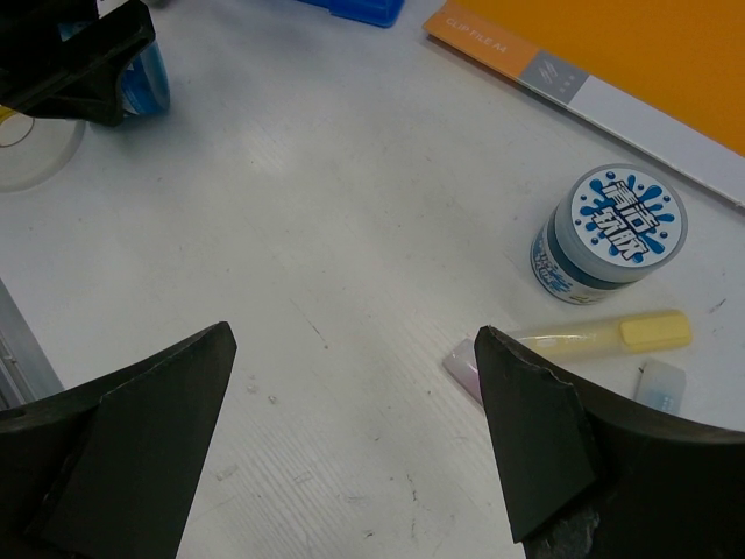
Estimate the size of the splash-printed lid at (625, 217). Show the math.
True size ≈ 6.5 cm
Edges: (577, 266), (661, 182)
Size in pixels = √((661 − 577)² + (266 − 182)²) = 119 px
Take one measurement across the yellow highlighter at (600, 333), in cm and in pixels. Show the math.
True size ≈ 2.2 cm
Edges: (599, 320), (604, 355)
Size in pixels = √((604 − 599)² + (355 − 320)²) = 35 px
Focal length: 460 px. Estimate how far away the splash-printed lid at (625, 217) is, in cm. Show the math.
Distance from the camera = focal length × true size / size in pixels = 460 × 6.5 / 119 = 25.1 cm
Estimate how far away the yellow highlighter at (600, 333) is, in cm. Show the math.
Distance from the camera = focal length × true size / size in pixels = 460 × 2.2 / 35 = 28.9 cm
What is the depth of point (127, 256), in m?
0.328
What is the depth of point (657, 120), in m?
0.319
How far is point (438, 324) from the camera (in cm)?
30.1
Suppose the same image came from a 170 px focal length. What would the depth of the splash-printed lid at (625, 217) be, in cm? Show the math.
Distance from the camera = focal length × true size / size in pixels = 170 × 6.5 / 119 = 9.3 cm
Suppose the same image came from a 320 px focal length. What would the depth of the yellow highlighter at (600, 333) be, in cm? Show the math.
Distance from the camera = focal length × true size / size in pixels = 320 × 2.2 / 35 = 20.1 cm
